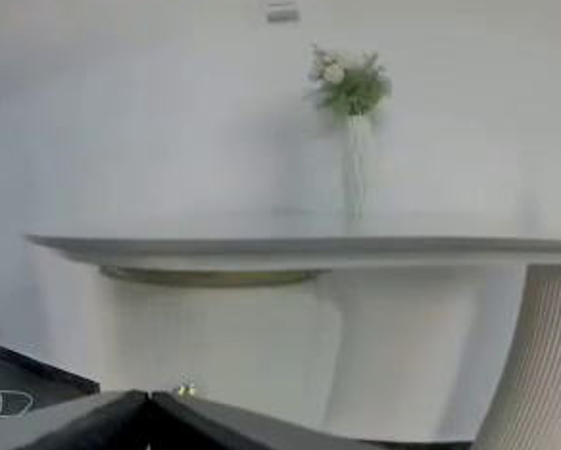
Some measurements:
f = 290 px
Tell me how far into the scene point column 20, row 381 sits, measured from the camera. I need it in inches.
32.2 inches.
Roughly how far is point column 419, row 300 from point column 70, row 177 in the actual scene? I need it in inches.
44.1 inches.
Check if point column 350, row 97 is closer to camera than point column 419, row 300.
Yes.
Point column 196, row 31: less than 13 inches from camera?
No.
